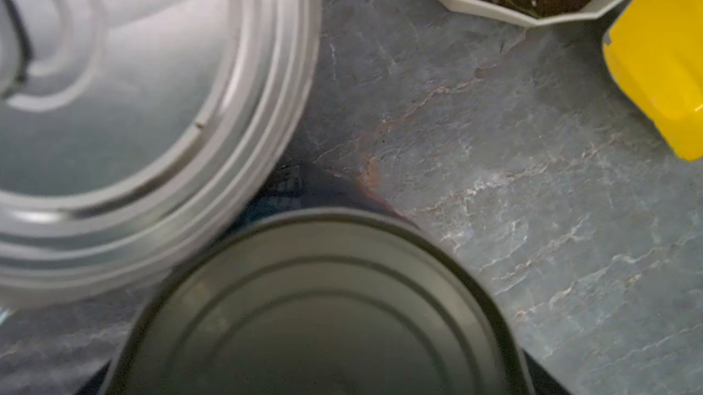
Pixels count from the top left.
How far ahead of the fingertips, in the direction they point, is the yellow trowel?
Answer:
0.100m
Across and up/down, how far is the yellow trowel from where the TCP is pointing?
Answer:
right by 0.163m; up by 0.054m
